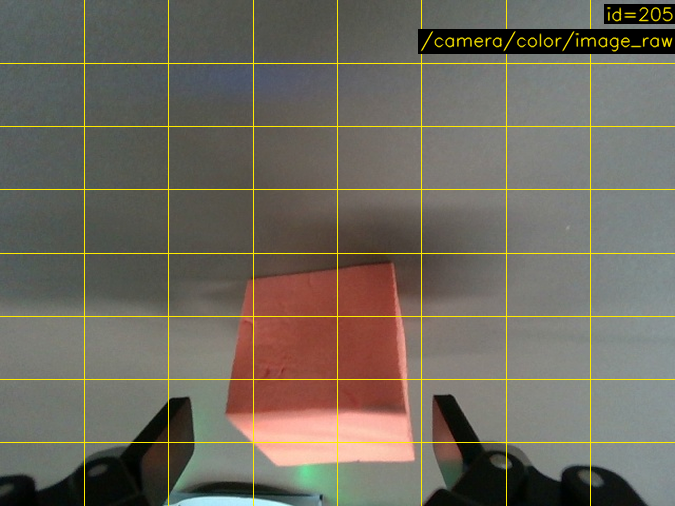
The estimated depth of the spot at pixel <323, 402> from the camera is thirteen centimetres.
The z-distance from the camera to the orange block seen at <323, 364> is fourteen centimetres.
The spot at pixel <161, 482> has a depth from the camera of twelve centimetres.
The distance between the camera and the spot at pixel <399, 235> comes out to fifteen centimetres.
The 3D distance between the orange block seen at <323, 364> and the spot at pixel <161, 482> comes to six centimetres.
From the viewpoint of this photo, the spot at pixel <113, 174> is thirteen centimetres away.
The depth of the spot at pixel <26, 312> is twenty centimetres.
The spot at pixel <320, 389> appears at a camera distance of thirteen centimetres.
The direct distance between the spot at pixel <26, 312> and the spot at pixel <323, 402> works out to sixteen centimetres.
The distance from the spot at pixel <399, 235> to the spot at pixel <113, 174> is ten centimetres.
